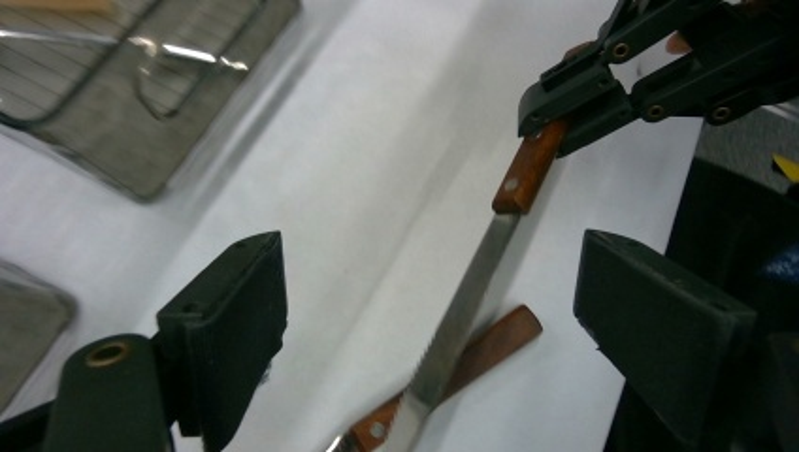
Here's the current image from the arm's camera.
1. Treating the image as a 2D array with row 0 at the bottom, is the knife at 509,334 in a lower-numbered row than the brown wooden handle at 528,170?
yes
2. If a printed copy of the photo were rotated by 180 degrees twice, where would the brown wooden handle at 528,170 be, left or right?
right
